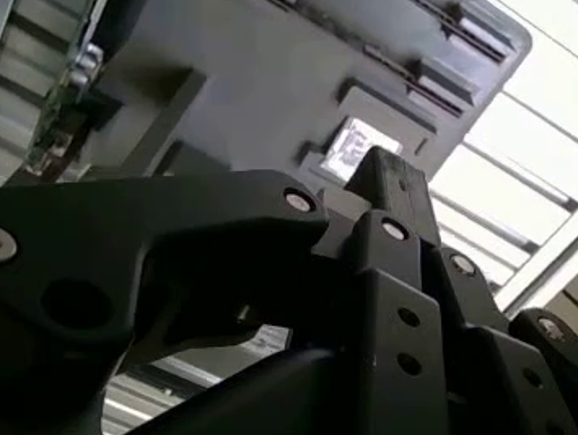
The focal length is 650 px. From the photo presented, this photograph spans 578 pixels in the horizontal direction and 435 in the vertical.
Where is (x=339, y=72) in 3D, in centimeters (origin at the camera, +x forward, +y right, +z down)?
(35.5, 2.8, -8.0)

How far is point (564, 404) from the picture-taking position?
0.09 meters

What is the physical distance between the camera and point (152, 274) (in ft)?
0.30

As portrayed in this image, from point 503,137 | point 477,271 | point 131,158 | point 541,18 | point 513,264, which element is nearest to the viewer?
point 477,271

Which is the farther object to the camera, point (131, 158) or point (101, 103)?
point (101, 103)

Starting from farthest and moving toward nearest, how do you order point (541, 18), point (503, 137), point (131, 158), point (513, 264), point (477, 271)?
point (513, 264), point (503, 137), point (541, 18), point (131, 158), point (477, 271)

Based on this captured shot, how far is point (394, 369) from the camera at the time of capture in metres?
0.08

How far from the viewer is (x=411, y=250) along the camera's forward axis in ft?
0.38

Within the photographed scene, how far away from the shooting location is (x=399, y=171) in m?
0.15

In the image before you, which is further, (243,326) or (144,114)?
(144,114)

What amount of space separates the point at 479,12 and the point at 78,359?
0.31 meters

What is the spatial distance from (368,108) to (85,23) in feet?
0.50

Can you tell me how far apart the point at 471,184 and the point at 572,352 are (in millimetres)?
297

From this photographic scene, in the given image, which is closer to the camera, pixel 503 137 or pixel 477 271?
pixel 477 271

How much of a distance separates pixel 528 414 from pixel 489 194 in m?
0.33

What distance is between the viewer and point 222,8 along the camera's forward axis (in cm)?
34.4

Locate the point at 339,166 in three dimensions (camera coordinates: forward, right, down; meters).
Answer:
(0.377, 0.030, -0.030)

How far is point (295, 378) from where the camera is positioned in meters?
0.08

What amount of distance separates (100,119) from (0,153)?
93mm

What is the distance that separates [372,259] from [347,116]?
0.27 meters

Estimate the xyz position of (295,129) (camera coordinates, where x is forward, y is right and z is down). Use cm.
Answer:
(37.7, 0.5, -5.1)

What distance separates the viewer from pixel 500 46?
1.035ft

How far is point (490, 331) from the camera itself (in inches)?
3.79
